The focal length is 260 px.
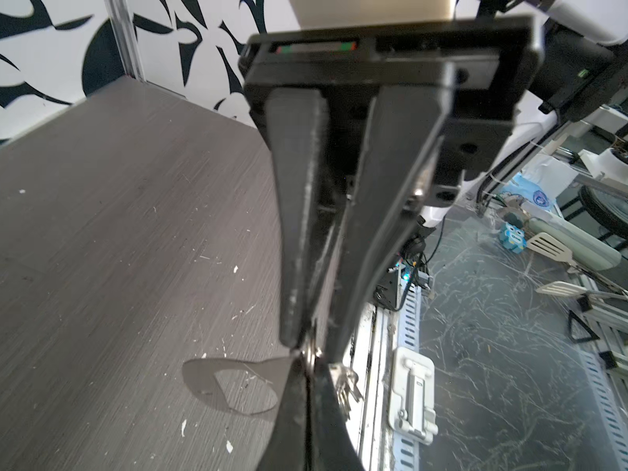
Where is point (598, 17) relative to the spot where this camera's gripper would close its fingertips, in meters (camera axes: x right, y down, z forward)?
(0.245, -0.221, 0.126)

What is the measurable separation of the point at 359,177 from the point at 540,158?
88.2cm

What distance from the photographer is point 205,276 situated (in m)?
0.44

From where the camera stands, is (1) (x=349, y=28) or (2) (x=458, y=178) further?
(2) (x=458, y=178)

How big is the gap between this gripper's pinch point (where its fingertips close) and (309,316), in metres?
0.03

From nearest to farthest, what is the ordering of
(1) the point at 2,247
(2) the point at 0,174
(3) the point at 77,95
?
(1) the point at 2,247 < (2) the point at 0,174 < (3) the point at 77,95

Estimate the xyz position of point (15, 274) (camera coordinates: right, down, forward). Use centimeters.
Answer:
(-43.1, 5.3, 37.0)

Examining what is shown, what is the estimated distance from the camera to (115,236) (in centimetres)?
43.7

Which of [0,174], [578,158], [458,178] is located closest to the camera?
[458,178]

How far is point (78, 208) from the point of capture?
447 mm

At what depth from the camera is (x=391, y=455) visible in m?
0.37

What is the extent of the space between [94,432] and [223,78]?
71.7 cm

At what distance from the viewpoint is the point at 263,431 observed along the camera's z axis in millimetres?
346

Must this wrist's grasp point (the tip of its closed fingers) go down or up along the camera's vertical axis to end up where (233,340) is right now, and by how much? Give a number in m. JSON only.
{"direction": "down", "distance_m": 0.098}

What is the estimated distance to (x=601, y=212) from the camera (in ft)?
3.95

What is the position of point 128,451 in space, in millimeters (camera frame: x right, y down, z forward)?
(-213, 230, 305)

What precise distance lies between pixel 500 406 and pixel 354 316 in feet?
1.67

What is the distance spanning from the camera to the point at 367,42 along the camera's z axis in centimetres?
8.4

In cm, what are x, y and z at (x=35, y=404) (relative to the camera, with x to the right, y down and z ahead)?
(-32.5, 18.4, 30.6)

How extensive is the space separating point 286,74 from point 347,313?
76 mm

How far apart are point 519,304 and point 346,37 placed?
2.169 ft

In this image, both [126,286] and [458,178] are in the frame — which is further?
[126,286]

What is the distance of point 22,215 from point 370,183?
60.2cm

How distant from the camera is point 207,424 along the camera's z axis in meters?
0.34

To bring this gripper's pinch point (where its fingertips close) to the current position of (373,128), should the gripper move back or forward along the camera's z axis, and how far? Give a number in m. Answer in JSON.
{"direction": "back", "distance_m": 0.019}

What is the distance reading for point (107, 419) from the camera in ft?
1.03

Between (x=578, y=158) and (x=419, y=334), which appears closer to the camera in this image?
(x=419, y=334)
